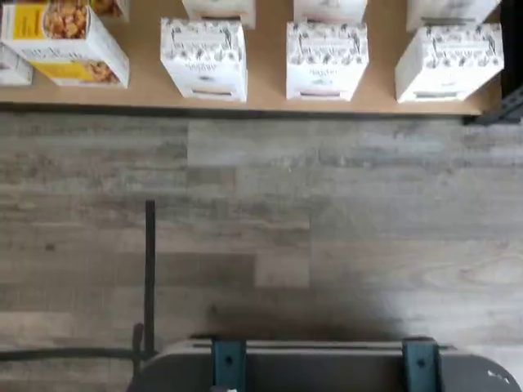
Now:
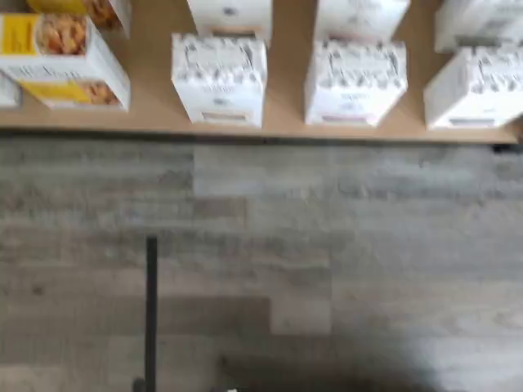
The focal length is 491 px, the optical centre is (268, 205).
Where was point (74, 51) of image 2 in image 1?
[76, 35]
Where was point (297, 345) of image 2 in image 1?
[279, 297]
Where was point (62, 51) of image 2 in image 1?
[65, 35]
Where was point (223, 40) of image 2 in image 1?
[205, 23]
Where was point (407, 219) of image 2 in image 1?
[380, 185]
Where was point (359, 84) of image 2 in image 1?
[325, 61]
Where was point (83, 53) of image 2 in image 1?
[84, 37]
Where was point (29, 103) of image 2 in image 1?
[41, 82]
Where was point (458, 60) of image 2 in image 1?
[415, 39]
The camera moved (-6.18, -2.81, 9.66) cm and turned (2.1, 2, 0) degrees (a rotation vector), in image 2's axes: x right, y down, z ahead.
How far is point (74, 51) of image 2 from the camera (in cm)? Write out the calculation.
Match in image 1: (76, 35)
Lens distortion: small
Without the rotation = (76, 35) rotated by (-2.1, -2, 0) degrees = (58, 53)
Shift in x = 58 - 74 = -16 px
Pixels from centre = 58 - 268 = -210 px
Depth = (focal length × move right - pixels from centre × move ahead) / shift = (491 × (-6.18) - (-210) × 9.66) / (-16) = (-3034.38 - (-2028.6)) / (-16) = -1005.78 / (-16) = 62.9 cm
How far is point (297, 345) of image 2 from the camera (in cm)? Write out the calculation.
Match in image 1: (279, 297)
Lens distortion: small
Without the rotation = (279, 297) rotated by (-2.1, -2, 0) degrees = (262, 316)
Shift in x = 262 - 297 = -35 px
Pixels from centre = 262 - 268 = -6 px
Depth = (focal length × move right - pixels from centre × move ahead) / shift = (491 × (-6.18) - (-6) × 9.66) / (-35) = (-3034.38 - (-57.96)) / (-35) = -2976.42 / (-35) = 85.0 cm
